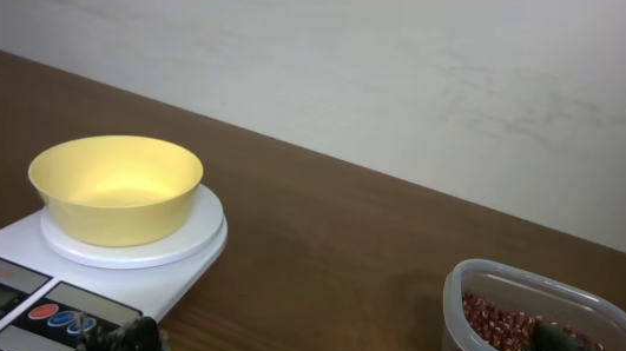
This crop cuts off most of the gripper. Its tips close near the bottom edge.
the pale yellow bowl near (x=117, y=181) left-right relation to gripper: Left
fingertips → the white scale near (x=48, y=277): 27.9 cm
remaining stroke from the fingertips to the pale yellow bowl: 25.4 cm
